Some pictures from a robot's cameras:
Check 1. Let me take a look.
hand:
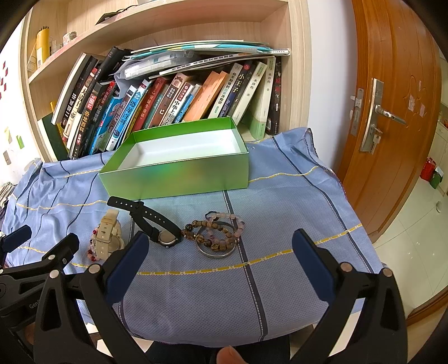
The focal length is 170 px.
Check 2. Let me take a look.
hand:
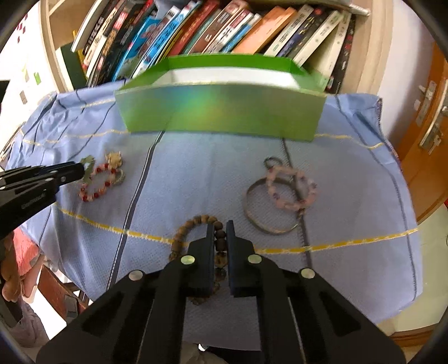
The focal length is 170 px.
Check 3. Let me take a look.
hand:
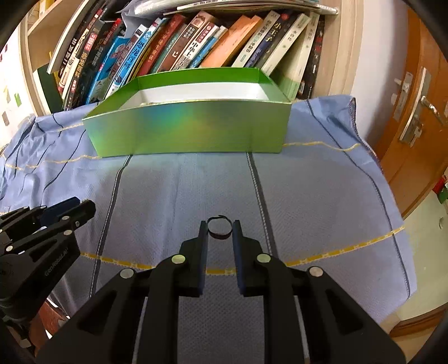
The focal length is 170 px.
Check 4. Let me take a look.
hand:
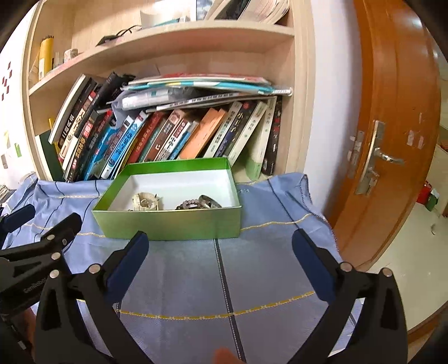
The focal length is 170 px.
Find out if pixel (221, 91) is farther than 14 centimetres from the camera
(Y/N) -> Y
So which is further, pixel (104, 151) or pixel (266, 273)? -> pixel (104, 151)
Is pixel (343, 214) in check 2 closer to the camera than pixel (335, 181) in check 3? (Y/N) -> Y
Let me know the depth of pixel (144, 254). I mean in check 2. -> 13.1 centimetres
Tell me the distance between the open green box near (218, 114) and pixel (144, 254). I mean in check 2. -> 17.3 centimetres
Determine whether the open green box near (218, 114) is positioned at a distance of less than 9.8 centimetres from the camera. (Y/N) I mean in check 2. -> N
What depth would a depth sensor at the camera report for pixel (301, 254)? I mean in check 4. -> 9.0 centimetres
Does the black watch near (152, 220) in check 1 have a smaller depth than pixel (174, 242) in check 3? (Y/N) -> N
